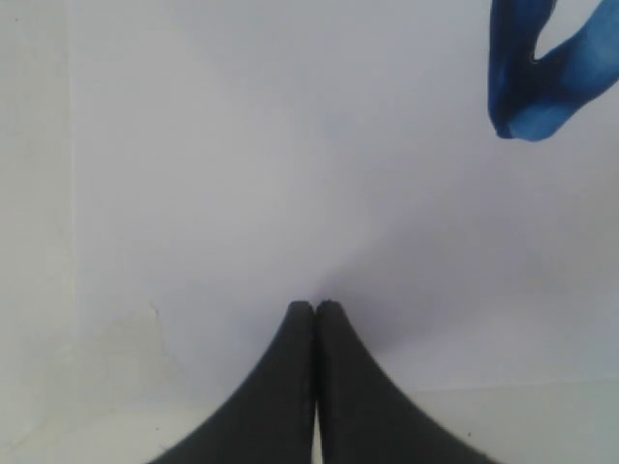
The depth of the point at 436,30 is 5 inches.
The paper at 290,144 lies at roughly 5 inches from the camera.
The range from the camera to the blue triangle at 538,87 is 5 inches.
